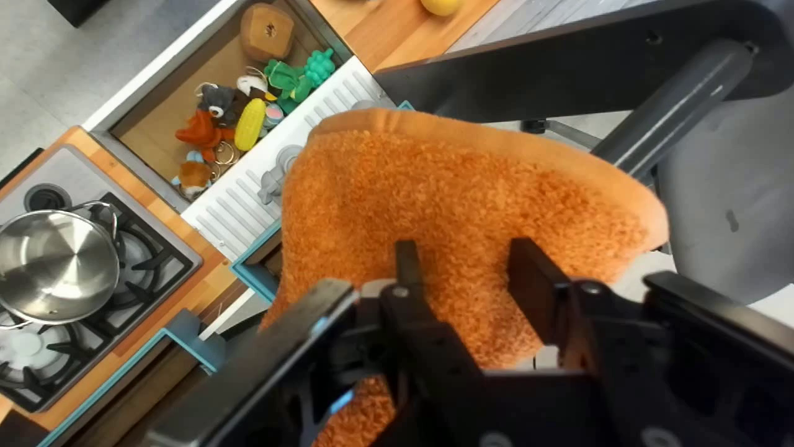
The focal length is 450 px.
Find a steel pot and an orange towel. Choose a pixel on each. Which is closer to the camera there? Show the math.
Steel pot: at (59, 255), depth ~ 51.6 cm
Orange towel: at (456, 185), depth ~ 17.3 cm
Depths: 17.3 < 51.6
Answer: orange towel
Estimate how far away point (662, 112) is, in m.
0.18
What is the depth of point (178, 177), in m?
0.65
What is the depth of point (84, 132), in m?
0.55
